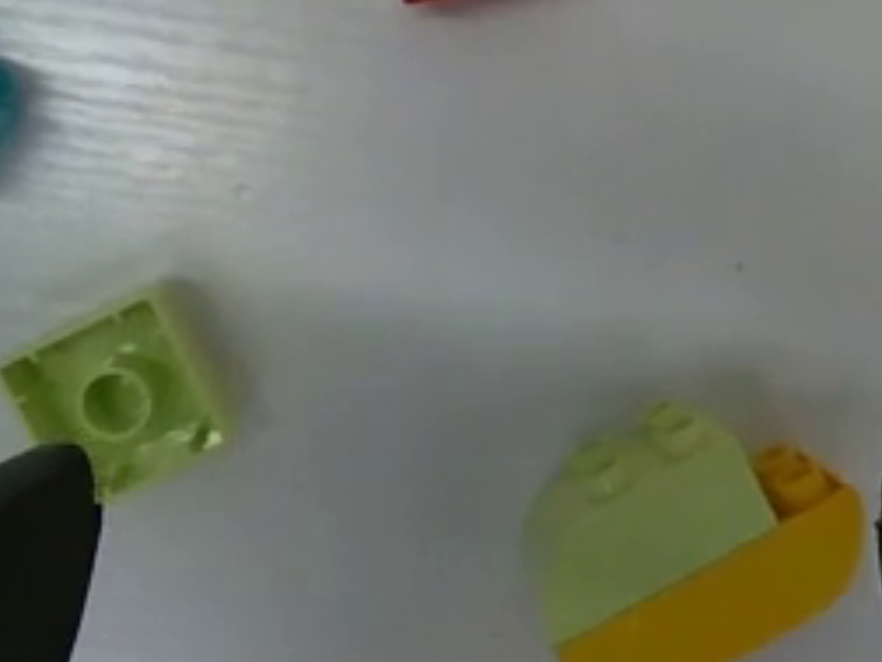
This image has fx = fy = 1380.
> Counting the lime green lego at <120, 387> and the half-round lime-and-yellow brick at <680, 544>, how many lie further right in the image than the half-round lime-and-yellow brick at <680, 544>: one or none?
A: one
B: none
B
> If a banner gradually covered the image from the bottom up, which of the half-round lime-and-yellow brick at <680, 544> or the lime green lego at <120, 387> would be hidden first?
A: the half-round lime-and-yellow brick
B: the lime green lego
A
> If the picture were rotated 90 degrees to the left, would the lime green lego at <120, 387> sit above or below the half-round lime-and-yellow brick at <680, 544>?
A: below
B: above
A
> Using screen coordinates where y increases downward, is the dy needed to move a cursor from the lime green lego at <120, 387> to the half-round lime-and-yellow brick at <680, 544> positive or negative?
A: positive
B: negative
A
